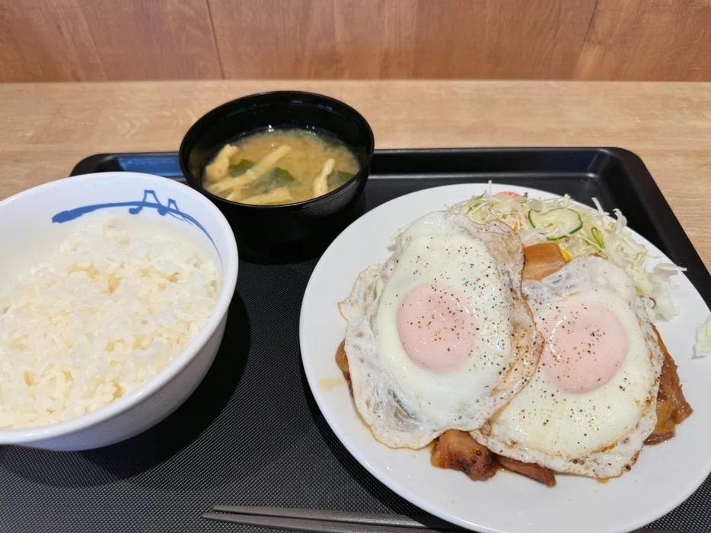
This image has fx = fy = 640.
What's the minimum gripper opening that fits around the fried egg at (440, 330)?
9.1 centimetres

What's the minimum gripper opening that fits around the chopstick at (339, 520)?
0.8 centimetres

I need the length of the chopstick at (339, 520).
20.2 centimetres

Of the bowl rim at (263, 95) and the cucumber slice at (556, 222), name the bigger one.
The bowl rim

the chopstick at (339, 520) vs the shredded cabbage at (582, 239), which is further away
The shredded cabbage

